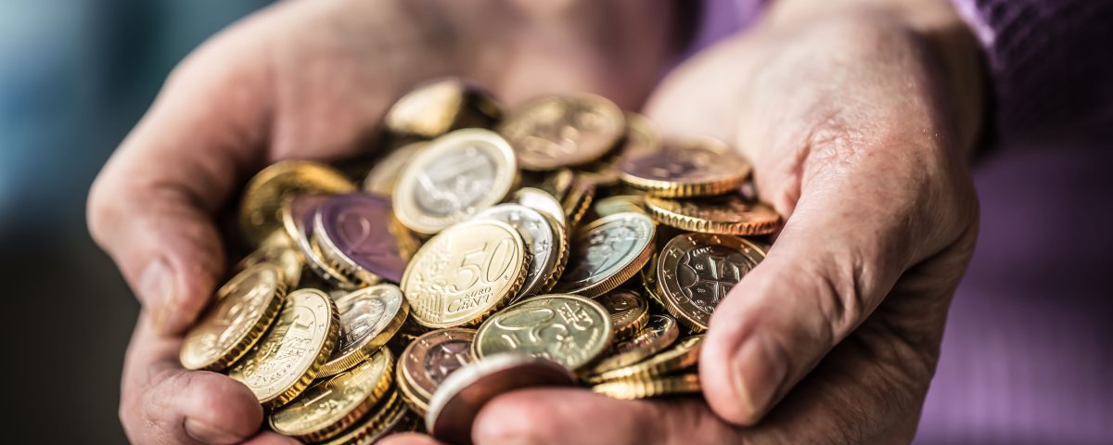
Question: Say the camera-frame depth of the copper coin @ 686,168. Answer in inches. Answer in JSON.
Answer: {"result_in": 9.3}

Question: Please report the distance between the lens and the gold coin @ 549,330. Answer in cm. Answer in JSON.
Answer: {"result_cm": 19.2}

